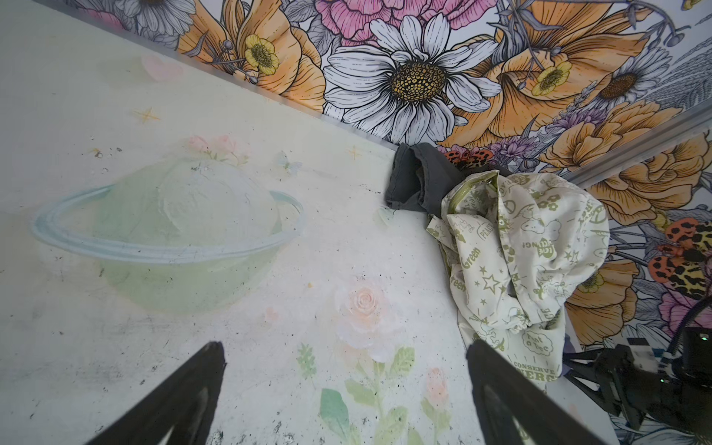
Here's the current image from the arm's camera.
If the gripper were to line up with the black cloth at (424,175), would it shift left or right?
Right
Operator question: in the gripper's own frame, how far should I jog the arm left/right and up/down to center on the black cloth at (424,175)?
Right: 15.2 cm, down: 6.3 cm
